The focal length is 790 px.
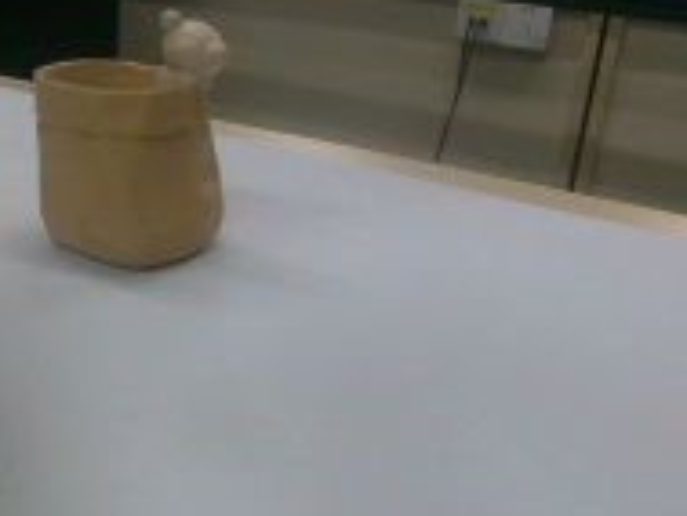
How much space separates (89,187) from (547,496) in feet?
0.712

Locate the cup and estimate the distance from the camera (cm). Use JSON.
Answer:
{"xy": [129, 161], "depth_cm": 32.3}

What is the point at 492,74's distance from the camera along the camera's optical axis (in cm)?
151.8

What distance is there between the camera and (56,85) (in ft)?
1.053

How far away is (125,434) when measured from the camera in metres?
0.240

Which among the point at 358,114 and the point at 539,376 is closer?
the point at 539,376

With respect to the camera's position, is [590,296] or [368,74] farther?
[368,74]

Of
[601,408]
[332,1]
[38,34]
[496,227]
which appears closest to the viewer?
[601,408]

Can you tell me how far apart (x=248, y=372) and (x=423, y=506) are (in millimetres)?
84

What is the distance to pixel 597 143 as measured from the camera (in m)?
1.512

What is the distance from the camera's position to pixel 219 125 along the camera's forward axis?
63.9 centimetres

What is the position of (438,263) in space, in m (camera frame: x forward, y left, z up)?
(0.374, -0.044, -0.003)

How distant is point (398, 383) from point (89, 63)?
0.704 ft

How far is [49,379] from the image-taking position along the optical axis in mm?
262

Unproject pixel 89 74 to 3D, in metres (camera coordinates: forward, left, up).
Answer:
(0.368, 0.121, 0.087)

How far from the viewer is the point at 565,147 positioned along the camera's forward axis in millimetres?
1519

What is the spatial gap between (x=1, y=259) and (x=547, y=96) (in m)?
1.305

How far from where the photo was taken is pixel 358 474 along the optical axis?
9.16 inches
